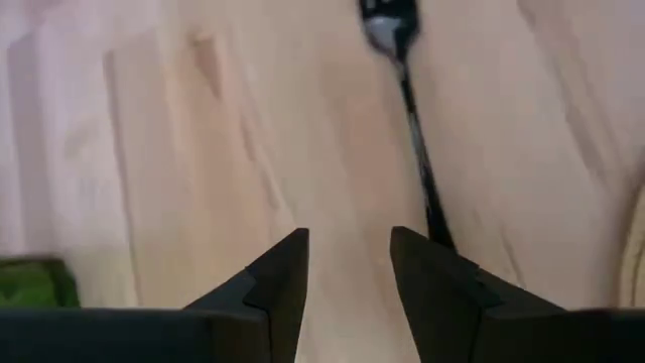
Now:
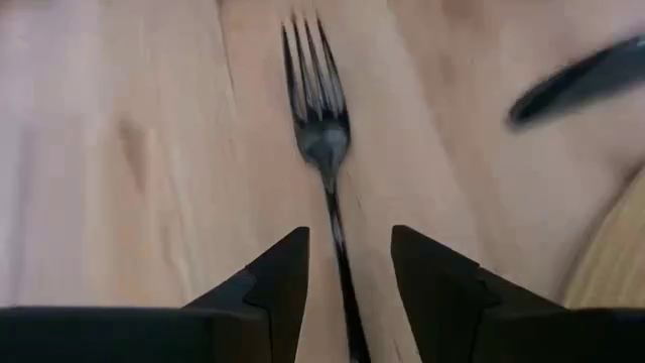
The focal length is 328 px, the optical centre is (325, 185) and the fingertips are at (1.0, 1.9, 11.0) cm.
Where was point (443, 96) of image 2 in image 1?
out of view
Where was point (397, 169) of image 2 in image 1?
[472, 52]
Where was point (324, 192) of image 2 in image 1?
[396, 79]
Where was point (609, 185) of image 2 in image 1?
out of view
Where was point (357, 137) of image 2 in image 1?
[426, 13]
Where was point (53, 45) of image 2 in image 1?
out of view
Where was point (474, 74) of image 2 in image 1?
out of view
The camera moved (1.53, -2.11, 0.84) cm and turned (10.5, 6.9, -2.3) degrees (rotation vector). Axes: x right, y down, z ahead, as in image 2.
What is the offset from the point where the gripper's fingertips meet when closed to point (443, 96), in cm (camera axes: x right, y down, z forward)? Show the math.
In image 1: out of view, so can't triangulate
Depth: about 14.7 cm
Right of the camera = (x - centre x) * depth / focal length = (443 - 325) * 14.7 / 328 = 5.3 cm
Down from the camera = (y - centre y) * depth / focal length = (96 - 185) * 14.7 / 328 = -4.0 cm
From the fingertips = (right, down, depth) - fingertips = (5.3, -4.0, 14.7) - (1.0, 1.9, 11.0) = (4.3, -5.9, 3.7) cm
If I closed now, would that point be between the fingertips? no
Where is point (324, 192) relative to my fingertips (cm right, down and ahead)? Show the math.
In image 1: (396, 79)
Lens distortion: small
With the camera's turn undone = (396, 79) rotated by (-10.5, -6.9, 2.3) degrees = (356, 146)
Parallax in y = 146 - 192 = -46 px
Pixels from centre = 146 - 185 = -39 px
Depth = (focal length * move down - pixels from centre * move ahead) / parallax = (328 * (-2.11) - (-39) * 0.84) / (-46) = (-692.08 - (-32.76)) / (-46) = -659.32 / (-46) = 14.3 cm
Right of the camera = (x - centre x) * depth / focal length = (324 - 325) * 14.3 / 328 = 0.0 cm
Down from the camera = (y - centre y) * depth / focal length = (192 - 185) * 14.3 / 328 = 0.3 cm
From the fingertips = (right, down, depth) - fingertips = (0.0, 0.3, 14.3) - (1.0, 1.9, 11.0) = (-1.0, -1.6, 3.3) cm
If I closed now, would that point be between the fingertips? no
